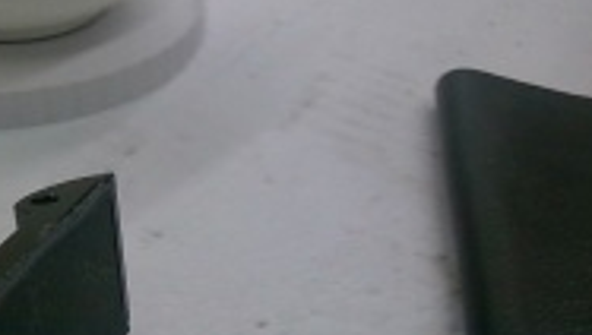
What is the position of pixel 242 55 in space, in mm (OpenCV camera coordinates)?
(-23, -48, 301)

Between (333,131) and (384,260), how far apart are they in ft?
0.221

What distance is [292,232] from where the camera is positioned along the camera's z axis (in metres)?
0.220

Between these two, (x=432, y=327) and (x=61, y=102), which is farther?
(x=61, y=102)

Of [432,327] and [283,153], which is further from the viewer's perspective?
[283,153]

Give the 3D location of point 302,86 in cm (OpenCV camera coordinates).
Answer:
(0.3, -3.3, 28.8)

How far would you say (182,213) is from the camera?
0.221m

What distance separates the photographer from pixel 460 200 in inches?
8.77

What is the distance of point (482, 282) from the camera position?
0.627ft

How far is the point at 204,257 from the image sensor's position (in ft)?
0.680

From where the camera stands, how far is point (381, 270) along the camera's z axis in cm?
21.3

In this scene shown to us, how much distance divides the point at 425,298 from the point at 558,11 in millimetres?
245

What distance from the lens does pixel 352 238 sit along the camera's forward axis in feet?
0.727

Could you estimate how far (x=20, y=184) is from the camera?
0.222m

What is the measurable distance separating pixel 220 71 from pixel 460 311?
0.143m

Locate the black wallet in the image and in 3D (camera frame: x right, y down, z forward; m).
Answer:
(587, 301), at (0.082, 0.038, 0.187)

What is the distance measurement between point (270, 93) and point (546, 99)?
110mm

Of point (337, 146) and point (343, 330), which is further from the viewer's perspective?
point (337, 146)
